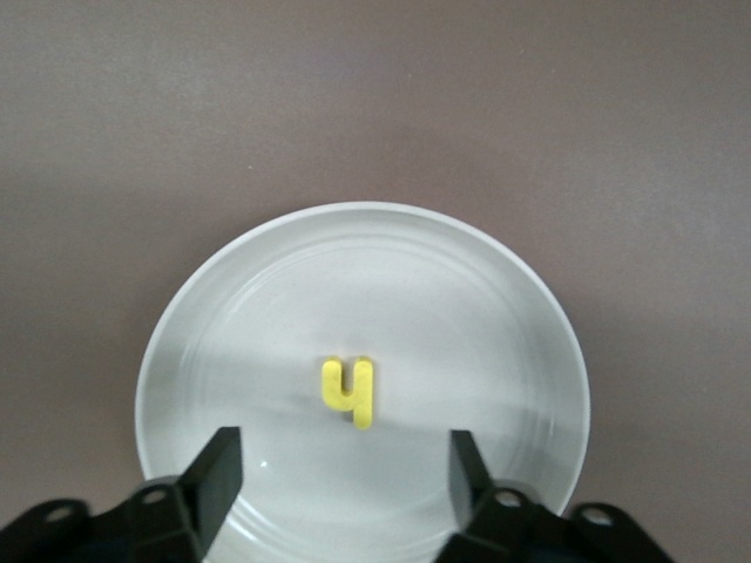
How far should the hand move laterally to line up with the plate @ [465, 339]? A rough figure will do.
right by 52 millimetres
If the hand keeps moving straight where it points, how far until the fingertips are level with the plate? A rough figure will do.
52 millimetres
